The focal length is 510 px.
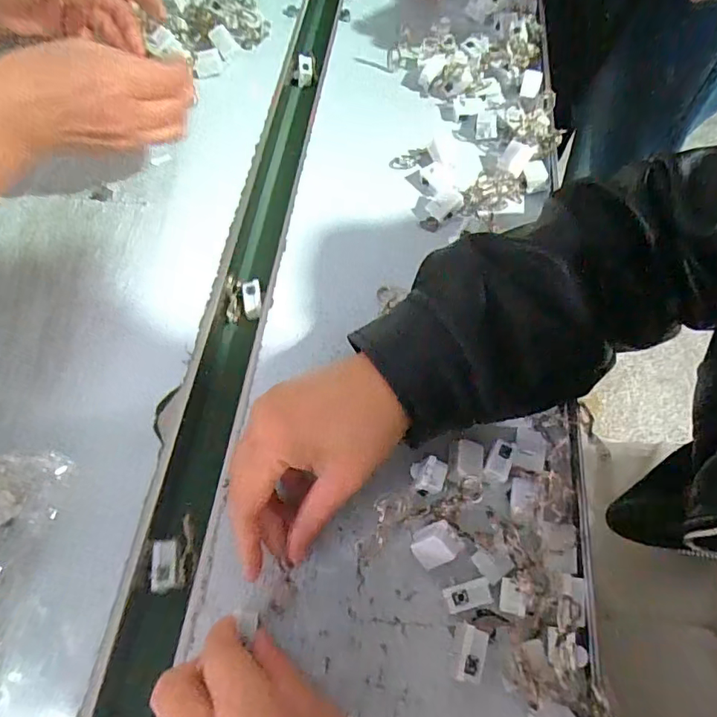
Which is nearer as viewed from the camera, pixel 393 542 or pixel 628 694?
pixel 393 542

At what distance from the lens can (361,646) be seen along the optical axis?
0.279 m

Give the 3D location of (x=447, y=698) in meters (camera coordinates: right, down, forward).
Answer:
(0.047, 0.178, 0.267)

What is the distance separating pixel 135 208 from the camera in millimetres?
421

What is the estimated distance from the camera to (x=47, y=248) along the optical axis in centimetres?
39.8

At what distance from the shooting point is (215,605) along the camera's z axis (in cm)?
28.7

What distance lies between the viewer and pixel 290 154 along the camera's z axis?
0.506 meters

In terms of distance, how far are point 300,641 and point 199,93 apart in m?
0.473

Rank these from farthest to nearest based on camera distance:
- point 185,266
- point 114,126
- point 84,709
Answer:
point 185,266, point 114,126, point 84,709

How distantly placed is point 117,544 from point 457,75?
18.42 inches

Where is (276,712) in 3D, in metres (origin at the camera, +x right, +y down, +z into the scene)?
(-0.032, 0.137, 0.198)

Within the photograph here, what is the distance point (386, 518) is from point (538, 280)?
0.557 ft

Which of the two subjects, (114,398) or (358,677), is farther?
(114,398)

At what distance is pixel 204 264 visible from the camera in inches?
15.67

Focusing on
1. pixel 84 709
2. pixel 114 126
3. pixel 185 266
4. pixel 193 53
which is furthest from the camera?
pixel 193 53

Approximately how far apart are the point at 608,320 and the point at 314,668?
262 millimetres

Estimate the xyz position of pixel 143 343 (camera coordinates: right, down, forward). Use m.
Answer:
(-0.153, -0.011, 0.362)

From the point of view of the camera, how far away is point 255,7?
0.512m

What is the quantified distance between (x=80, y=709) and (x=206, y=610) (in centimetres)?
7.5

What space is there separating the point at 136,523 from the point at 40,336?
0.161 m

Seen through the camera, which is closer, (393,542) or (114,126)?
(393,542)

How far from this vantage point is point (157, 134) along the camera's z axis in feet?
1.179

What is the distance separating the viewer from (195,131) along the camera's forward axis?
460 millimetres
